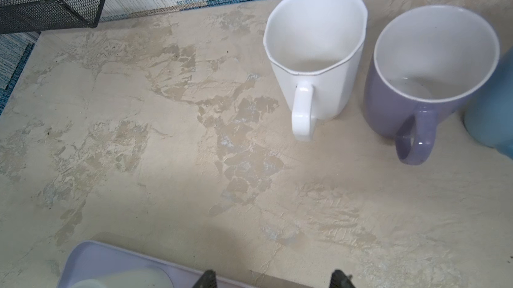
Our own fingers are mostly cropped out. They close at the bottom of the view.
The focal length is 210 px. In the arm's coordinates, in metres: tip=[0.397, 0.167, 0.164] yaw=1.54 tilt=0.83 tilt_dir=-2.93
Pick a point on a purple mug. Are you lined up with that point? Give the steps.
Purple mug: pixel (427, 82)
Spot straight below the gripper: (304, 260)
Offset right in the image ≈ 0.155 m
Offset up in the image ≈ 0.182 m
Image right, in the arm's axes = (cos(yaw), sin(yaw)) = (cos(1.54), sin(1.54)) = (0.031, 1.000)
Image up, in the arm's axes = (-sin(yaw), cos(yaw)) = (-1.000, 0.031)
Move = offset right * image right + offset up * image up = 0.155 * (0.031, 1.000) + 0.182 * (-1.000, 0.031) = (-0.177, 0.161) m
Target = tip + move = (0.397, 0.167) + (-0.177, 0.161) = (0.220, 0.328) m
Distance to move = sqrt((-0.177)^2 + 0.161^2) = 0.239 m
Lined up (within 0.02 m)? 0.239 >= 0.02, so no
